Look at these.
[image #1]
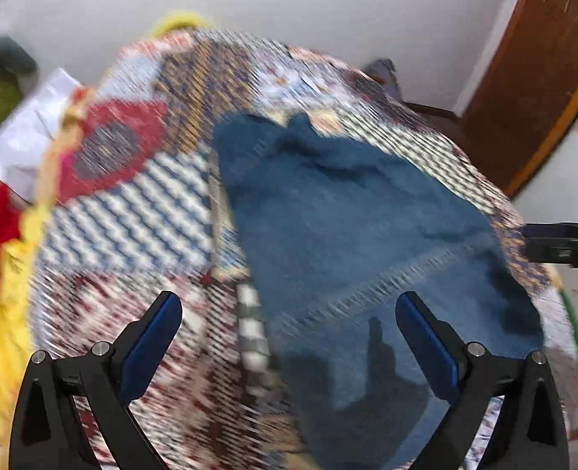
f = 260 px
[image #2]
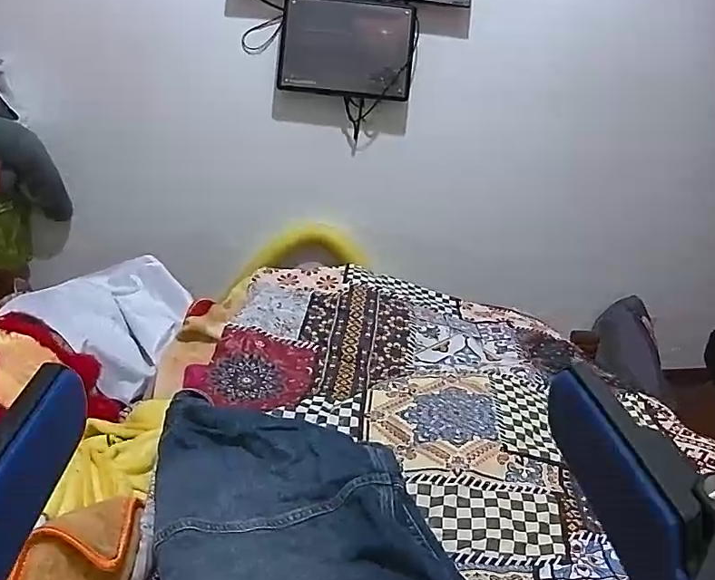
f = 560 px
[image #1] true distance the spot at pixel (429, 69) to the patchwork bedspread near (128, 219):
201.5 centimeters
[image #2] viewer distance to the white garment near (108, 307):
105.3 centimeters
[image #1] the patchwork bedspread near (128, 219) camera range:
24.0 centimeters
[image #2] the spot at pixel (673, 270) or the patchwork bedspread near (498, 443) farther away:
The spot at pixel (673, 270)
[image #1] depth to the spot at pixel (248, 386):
19.0 centimeters
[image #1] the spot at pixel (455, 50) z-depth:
123.7 centimeters
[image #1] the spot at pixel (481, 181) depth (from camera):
39.0 centimeters
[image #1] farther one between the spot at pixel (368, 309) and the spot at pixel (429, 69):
The spot at pixel (429, 69)
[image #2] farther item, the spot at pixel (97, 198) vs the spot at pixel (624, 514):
The spot at pixel (97, 198)
